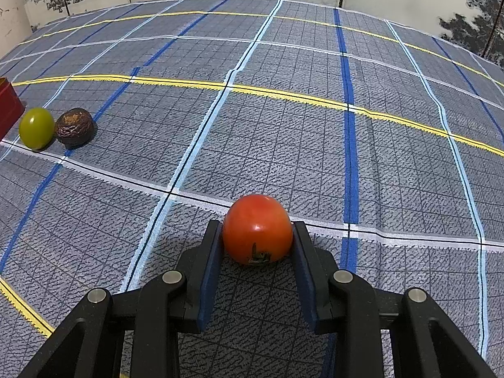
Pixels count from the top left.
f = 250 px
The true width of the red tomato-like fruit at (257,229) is 3.0 centimeters.
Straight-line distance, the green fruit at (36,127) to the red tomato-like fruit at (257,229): 19.6 centimeters.
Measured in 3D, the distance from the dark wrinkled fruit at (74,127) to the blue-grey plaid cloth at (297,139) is 16.7 centimeters.
